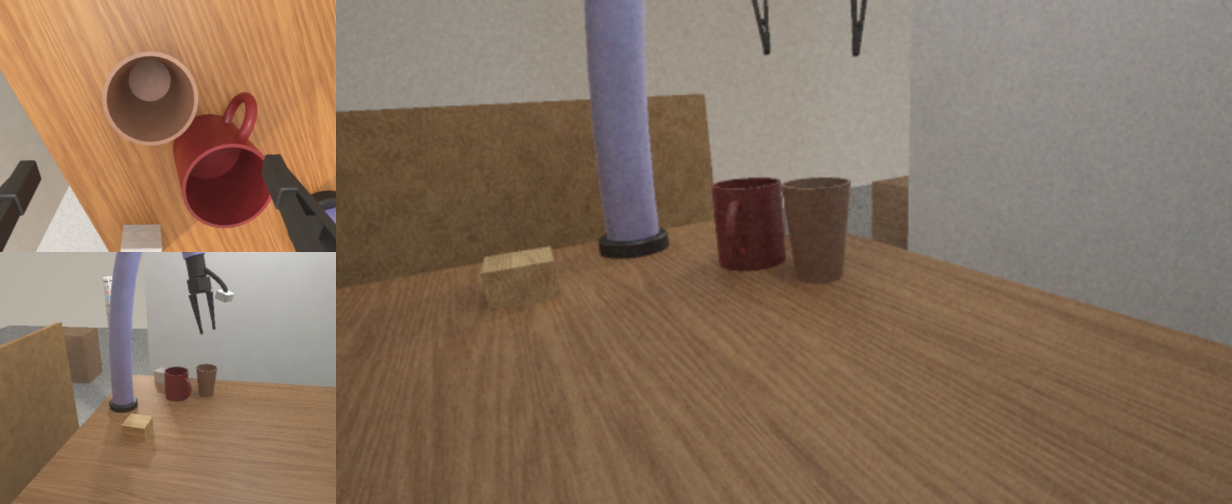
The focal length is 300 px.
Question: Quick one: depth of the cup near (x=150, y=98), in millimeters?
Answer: 315

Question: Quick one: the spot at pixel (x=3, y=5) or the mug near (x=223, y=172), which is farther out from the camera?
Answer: mug near (x=223, y=172)

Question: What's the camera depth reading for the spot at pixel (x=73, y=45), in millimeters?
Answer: 299

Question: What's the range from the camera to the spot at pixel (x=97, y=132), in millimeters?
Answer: 326

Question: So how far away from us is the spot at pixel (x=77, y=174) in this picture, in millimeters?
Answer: 340

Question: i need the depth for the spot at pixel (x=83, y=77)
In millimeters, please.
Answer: 308

